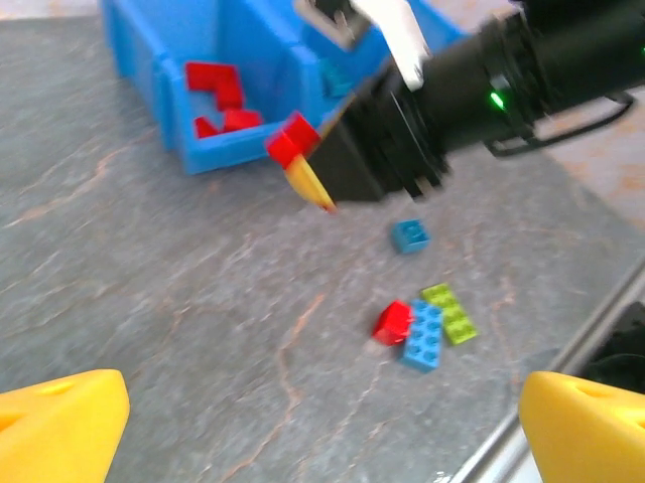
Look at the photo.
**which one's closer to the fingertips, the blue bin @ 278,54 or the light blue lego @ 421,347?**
the light blue lego

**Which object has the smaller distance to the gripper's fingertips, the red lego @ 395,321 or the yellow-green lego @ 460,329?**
the red lego

